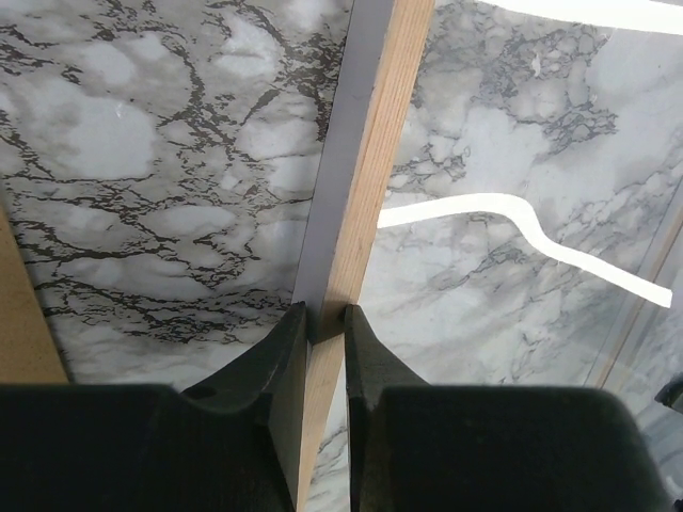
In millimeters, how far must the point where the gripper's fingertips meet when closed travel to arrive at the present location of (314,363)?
18

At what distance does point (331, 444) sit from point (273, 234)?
12.0 cm

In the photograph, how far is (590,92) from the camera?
0.211 m

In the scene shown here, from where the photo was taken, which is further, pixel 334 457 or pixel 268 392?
pixel 334 457

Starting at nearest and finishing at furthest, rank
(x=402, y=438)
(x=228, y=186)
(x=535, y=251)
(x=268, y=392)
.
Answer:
(x=402, y=438) → (x=268, y=392) → (x=228, y=186) → (x=535, y=251)

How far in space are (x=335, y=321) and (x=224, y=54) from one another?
0.295 feet

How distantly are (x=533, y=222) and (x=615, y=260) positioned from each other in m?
0.127

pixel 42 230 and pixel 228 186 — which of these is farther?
pixel 228 186

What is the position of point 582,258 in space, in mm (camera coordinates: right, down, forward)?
(158, -2, 276)

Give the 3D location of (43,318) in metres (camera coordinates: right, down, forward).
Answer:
(-0.082, 0.016, 0.112)

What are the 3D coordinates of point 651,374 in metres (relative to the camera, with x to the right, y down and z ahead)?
(0.360, 0.134, 0.485)

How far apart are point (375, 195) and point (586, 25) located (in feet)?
0.472

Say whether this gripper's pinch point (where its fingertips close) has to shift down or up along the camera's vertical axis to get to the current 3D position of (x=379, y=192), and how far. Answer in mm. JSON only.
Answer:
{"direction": "up", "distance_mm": 41}

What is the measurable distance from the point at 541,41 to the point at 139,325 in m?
0.195

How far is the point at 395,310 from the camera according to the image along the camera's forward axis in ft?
0.637

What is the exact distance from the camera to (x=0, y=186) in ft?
0.325

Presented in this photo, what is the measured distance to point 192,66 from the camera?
0.111 metres

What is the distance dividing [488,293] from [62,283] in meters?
0.196

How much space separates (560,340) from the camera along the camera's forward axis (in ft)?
1.013

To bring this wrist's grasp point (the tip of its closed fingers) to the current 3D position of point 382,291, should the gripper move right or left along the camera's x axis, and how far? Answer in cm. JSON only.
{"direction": "right", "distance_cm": 2.3}

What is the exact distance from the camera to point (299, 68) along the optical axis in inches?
5.00

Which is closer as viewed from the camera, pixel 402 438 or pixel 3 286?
pixel 402 438

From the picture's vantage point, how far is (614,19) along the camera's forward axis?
199mm

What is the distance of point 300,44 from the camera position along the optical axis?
12.4cm

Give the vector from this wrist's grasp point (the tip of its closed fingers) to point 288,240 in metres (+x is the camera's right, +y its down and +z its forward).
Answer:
(-0.013, -0.026, -0.001)

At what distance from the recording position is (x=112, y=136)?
10.7 cm

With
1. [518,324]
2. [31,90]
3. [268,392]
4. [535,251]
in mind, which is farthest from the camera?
[518,324]
